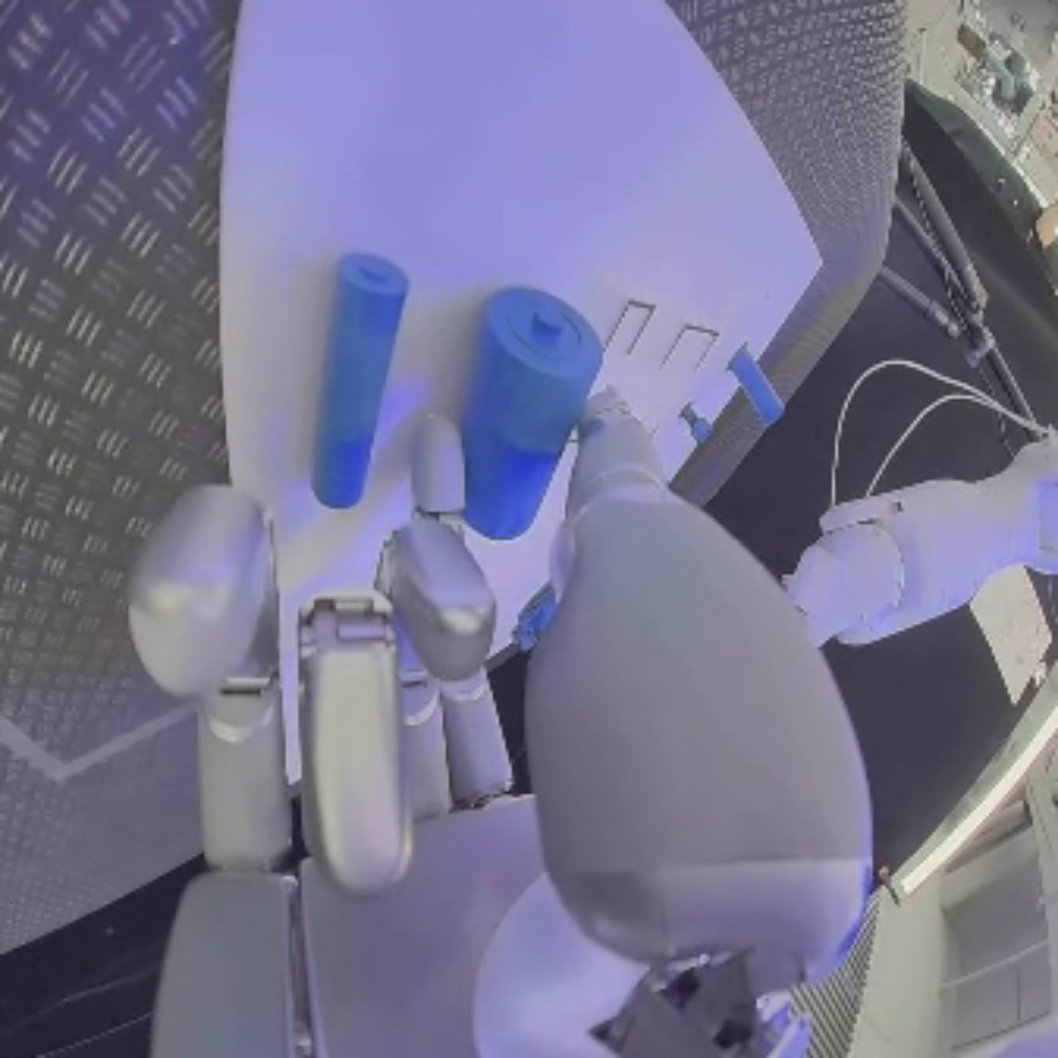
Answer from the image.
1. how long the thin blue rod in real life
In millimetres, please. Digits only.
47
2. What distance separates the thin blue rod from the camera, in millimetres? Digits only.
77
